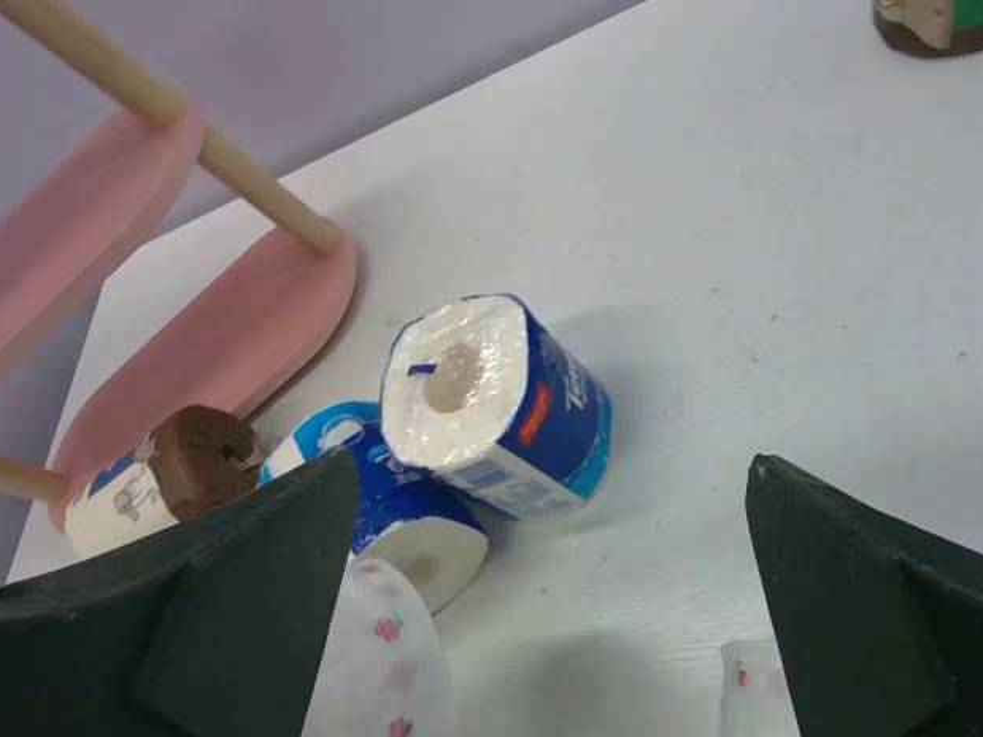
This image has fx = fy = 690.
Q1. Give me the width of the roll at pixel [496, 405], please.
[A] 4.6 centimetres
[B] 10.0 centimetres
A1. [B]

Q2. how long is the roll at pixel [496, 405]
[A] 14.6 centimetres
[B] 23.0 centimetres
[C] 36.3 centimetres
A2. [A]

